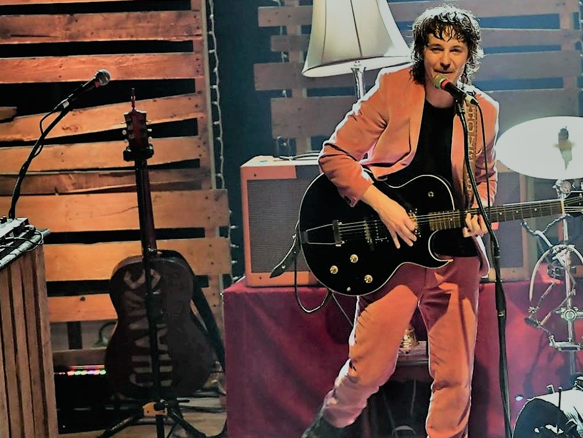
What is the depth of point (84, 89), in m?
12.92
